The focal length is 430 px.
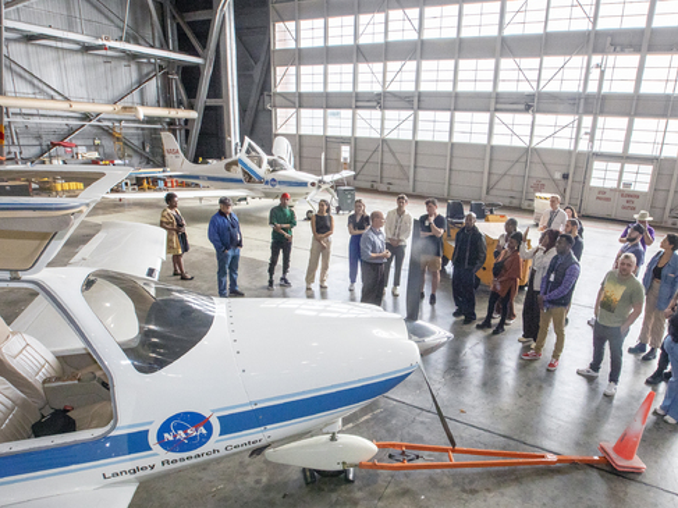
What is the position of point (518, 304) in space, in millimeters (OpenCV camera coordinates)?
(3372, 936, 7540)

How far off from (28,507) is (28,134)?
2275 centimetres

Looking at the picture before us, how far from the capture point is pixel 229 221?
7375 mm

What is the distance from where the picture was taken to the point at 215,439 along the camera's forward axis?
8.95ft

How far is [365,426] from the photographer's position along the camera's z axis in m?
4.26

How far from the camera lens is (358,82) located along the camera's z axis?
23.0 meters

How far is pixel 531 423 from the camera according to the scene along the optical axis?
4.16m

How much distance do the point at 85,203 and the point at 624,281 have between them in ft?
15.5

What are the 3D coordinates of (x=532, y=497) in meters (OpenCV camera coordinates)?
(1.60, 2.01, 3.23)

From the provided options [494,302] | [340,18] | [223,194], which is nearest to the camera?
[494,302]

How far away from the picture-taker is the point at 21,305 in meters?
7.65

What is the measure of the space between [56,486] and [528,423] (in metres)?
3.92

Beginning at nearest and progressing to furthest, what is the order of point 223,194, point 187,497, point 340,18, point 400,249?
point 187,497 → point 400,249 → point 223,194 → point 340,18

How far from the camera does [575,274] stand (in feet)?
15.2

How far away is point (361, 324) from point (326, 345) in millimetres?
337

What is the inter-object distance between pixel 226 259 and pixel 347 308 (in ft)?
15.1

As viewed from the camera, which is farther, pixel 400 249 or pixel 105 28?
pixel 105 28

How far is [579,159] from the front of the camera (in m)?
16.9

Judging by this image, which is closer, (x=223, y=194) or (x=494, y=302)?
(x=494, y=302)

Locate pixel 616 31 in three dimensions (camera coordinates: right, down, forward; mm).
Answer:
(10667, -8557, 15499)

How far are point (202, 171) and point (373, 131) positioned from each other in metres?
10.3

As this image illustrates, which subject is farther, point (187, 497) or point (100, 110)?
point (100, 110)

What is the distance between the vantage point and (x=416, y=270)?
6.75 metres
